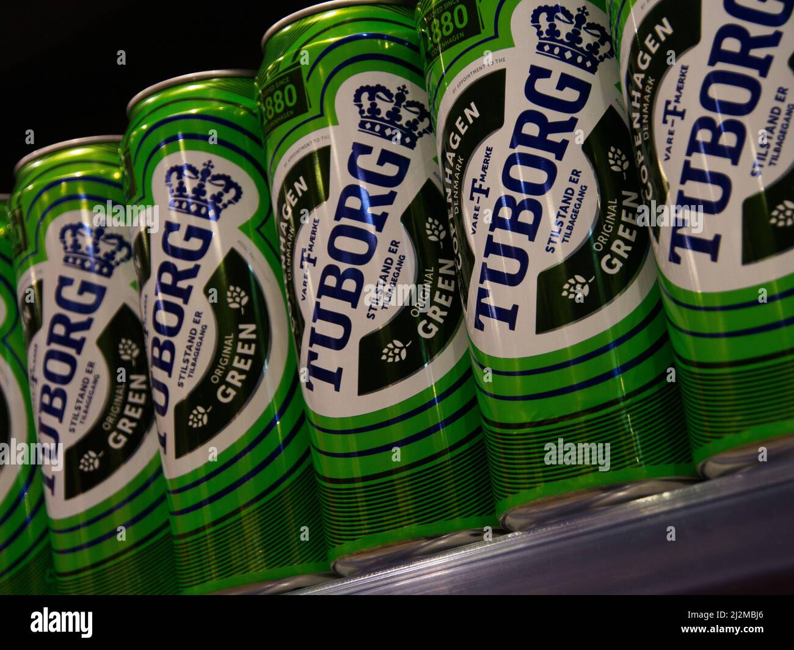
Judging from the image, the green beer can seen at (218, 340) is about 17.4 cm long.
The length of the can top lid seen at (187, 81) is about 4.6 cm.
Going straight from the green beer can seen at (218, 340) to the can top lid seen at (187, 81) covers 9.5 cm.
